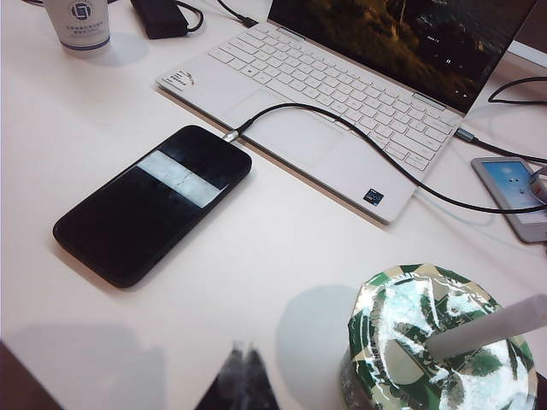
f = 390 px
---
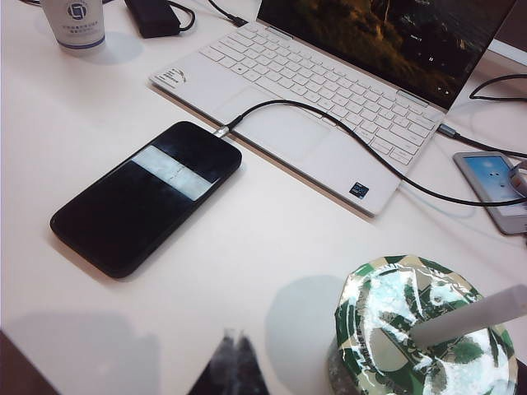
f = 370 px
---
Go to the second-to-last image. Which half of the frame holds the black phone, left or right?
left
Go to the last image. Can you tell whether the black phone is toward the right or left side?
left
